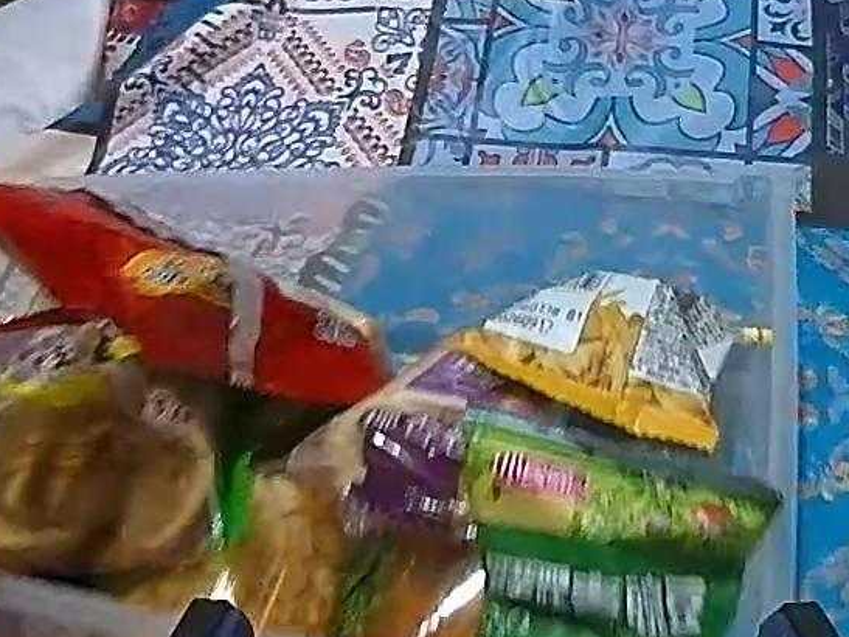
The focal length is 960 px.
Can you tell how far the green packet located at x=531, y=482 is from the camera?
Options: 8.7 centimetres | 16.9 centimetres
16.9 centimetres

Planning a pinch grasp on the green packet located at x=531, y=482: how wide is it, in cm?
1.9 centimetres.

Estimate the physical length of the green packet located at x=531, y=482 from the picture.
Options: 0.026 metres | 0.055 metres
0.055 metres

